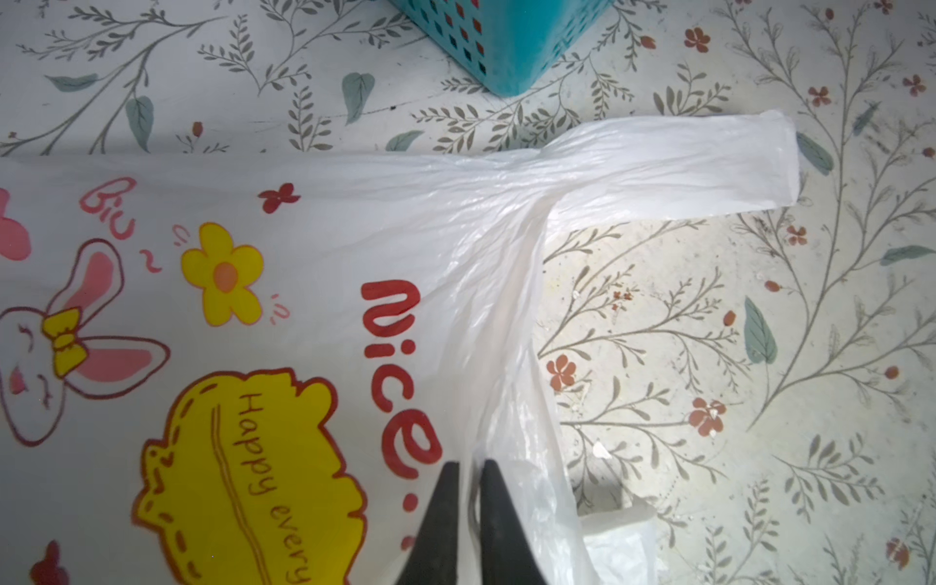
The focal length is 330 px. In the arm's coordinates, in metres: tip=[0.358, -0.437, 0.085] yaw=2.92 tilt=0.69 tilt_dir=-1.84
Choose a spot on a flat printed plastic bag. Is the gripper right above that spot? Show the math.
Flat printed plastic bag: at (303, 227)
Spot straight below the gripper: (462, 436)
Gap right in the picture ≈ -0.080 m
Gap up in the picture ≈ 0.095 m
Picture right, in the arm's axes = (cos(yaw), sin(yaw)) = (cos(2.92), sin(2.92)) = (-0.976, 0.220)
Picture up, in the arm's axes = (-sin(yaw), cos(yaw)) = (-0.220, -0.976)
Move = gap right × picture right + gap up × picture up = -0.080 × (-0.976, 0.220) + 0.095 × (-0.220, -0.976) = (0.057, -0.110) m
Target = tip + move = (0.358, -0.437) + (0.057, -0.110) = (0.415, -0.547) m
Length of the move = √(0.057² + (-0.110)²) = 0.124 m
Lined up (within 0.02 m)? 0.124 ≥ 0.02, so no
